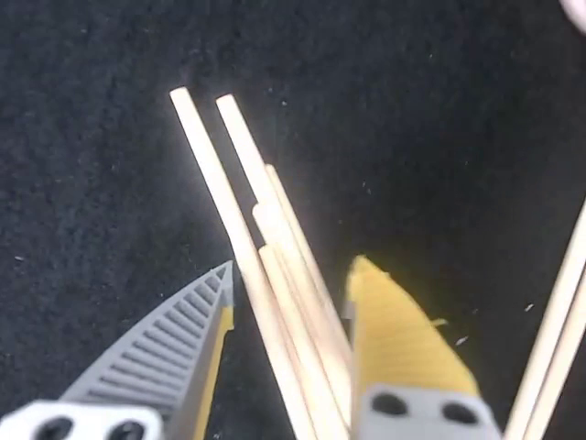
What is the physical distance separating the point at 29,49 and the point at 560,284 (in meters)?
0.168

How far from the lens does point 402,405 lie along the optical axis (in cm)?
7.8

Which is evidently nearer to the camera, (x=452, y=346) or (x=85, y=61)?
(x=85, y=61)

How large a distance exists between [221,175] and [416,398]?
0.239 feet

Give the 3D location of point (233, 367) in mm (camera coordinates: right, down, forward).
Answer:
(-16, 50, 135)

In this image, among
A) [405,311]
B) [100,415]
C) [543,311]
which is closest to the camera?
[100,415]

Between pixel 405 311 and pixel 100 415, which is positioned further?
pixel 405 311

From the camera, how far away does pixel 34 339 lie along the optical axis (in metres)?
0.130

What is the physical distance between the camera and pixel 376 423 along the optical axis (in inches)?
2.87

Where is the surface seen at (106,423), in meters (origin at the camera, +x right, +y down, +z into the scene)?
(-0.029, 0.035, 0.070)

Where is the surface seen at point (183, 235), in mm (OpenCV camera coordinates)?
(-29, 6, 123)

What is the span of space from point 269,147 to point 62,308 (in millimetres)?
80

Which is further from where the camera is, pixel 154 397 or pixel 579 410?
pixel 579 410

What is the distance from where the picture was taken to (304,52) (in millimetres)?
112

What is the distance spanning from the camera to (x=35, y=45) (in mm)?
109

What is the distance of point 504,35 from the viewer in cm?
11.2

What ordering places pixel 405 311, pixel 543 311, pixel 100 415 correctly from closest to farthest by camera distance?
pixel 100 415, pixel 405 311, pixel 543 311

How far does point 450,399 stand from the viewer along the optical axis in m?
0.079

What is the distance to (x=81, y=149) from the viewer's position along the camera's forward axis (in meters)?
0.116

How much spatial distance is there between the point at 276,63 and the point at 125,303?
8.4cm

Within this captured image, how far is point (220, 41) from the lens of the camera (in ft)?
0.362

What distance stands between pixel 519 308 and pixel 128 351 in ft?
0.383
